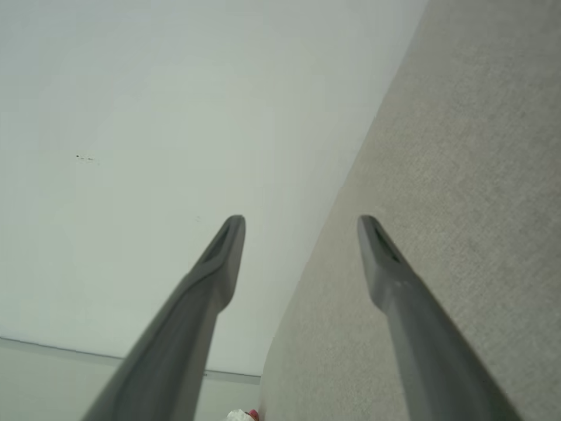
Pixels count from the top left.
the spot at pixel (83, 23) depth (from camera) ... 47.8cm
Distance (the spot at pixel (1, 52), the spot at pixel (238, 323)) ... 82.8cm
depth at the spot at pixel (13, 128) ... 56.5cm
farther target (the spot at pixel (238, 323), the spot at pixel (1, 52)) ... the spot at pixel (238, 323)
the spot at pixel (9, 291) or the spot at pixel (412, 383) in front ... the spot at pixel (412, 383)
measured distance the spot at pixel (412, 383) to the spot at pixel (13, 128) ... 77.4cm
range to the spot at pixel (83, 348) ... 96.2cm
